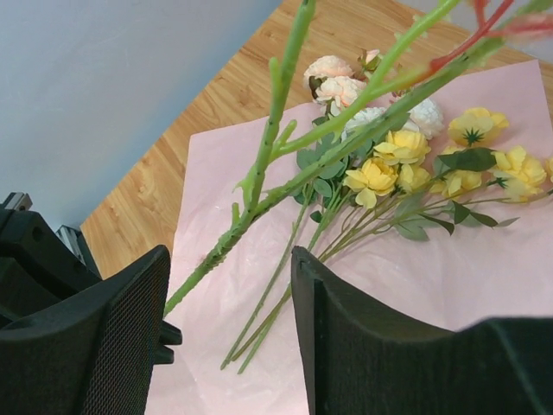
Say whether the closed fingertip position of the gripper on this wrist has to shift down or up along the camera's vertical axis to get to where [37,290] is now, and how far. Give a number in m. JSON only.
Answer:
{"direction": "down", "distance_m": 0.022}

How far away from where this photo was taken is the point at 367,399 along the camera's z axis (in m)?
0.062

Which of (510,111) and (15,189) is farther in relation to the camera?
(15,189)

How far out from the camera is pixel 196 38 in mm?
686

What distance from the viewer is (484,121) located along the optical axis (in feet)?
1.454

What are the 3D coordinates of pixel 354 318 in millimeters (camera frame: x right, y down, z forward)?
(16, 23, 78)

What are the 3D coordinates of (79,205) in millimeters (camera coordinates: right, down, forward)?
(-425, -5, 767)

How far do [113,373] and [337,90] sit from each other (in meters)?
0.494

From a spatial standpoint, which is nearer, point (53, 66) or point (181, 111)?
point (53, 66)

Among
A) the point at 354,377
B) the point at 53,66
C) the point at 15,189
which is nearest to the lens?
the point at 354,377

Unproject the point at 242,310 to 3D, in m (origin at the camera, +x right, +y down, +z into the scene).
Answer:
(-0.051, 0.150, 0.540)

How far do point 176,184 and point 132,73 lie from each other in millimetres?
217

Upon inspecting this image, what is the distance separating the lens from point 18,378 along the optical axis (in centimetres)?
4.9

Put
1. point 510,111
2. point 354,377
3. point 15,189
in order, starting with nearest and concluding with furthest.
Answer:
1. point 354,377
2. point 510,111
3. point 15,189

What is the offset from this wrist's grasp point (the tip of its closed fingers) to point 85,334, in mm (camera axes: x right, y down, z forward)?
(-17, 5, -81)

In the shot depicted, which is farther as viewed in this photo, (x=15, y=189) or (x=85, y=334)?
(x=15, y=189)

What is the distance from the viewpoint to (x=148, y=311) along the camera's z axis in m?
0.109

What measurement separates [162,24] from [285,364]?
0.584 metres

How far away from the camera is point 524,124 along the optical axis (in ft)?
1.529

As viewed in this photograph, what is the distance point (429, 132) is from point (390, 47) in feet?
0.615

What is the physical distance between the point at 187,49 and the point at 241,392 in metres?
0.591

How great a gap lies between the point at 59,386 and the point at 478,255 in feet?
1.529

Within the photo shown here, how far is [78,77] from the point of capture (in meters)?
0.603

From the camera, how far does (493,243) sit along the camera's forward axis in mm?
439

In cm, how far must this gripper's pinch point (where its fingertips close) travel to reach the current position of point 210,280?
45.1

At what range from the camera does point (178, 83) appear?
2.367 ft

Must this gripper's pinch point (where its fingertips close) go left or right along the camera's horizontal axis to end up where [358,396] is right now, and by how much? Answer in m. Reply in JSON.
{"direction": "right", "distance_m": 0.032}
